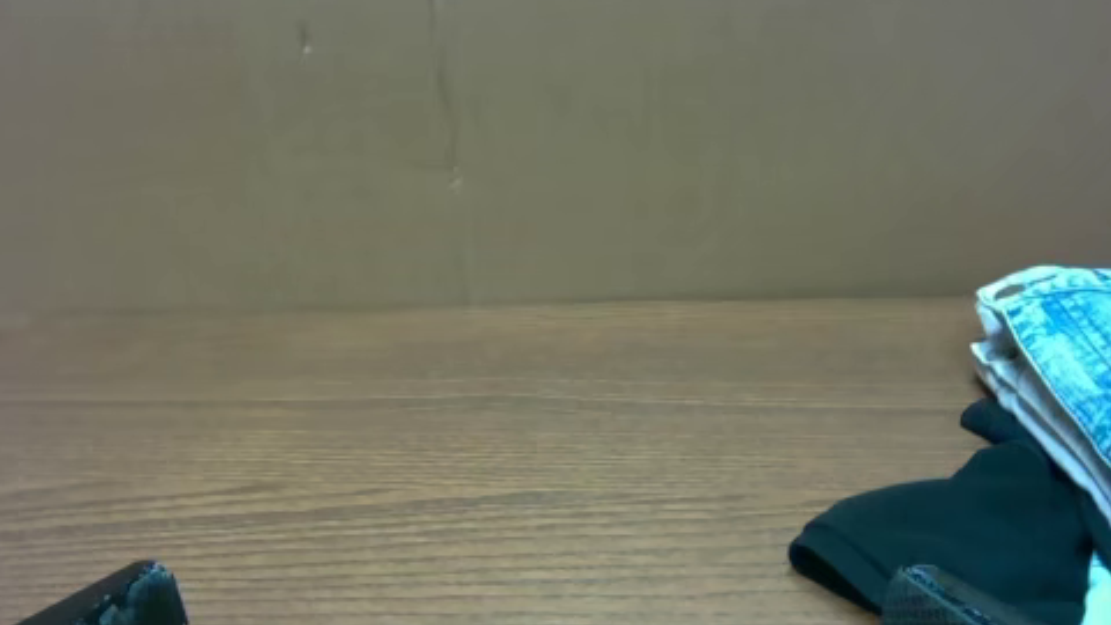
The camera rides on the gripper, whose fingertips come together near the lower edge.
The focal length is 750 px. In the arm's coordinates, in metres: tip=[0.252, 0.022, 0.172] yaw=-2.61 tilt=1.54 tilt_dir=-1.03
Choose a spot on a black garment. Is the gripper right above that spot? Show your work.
Black garment: at (1003, 521)
Where the gripper would land: below the image
Gap right in the image: about 0.205 m
Gap up in the image: about 0.200 m
Image right, in the arm's axes = (cos(yaw), sin(yaw)) = (cos(-2.61), sin(-2.61)) = (-0.862, -0.507)
Image up, in the arm's axes = (-sin(yaw), cos(yaw)) = (0.507, -0.862)
Move = gap right * image right + gap up * image up = 0.205 * (-0.862, -0.507) + 0.200 * (0.507, -0.862) = (-0.075, -0.276) m
New position = tip + move = (0.252, 0.022) + (-0.075, -0.276) = (0.177, -0.254) m
Length of the move = sqrt((-0.075)^2 + (-0.276)^2) = 0.286 m
Lined up (within 0.02 m)? 0.286 >= 0.02, so no
